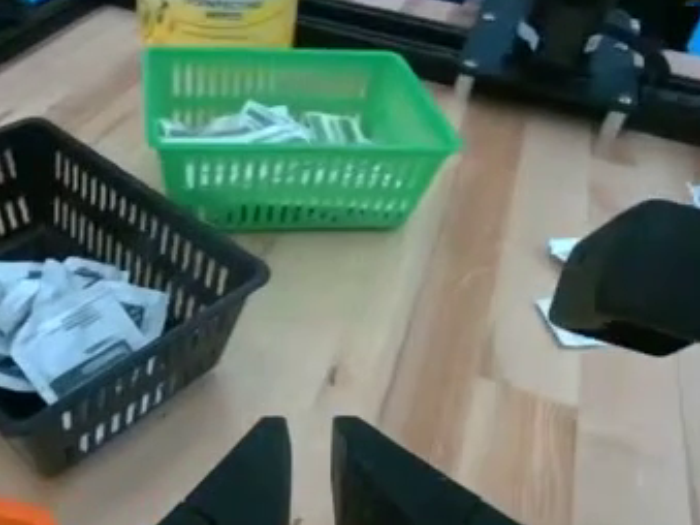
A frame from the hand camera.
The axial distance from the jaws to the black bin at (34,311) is 15.3 cm.
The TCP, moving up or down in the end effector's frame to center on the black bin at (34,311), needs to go 2.5 cm down.
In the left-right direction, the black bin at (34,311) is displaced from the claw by 9.6 cm left.
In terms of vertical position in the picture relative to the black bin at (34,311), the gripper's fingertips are further down.
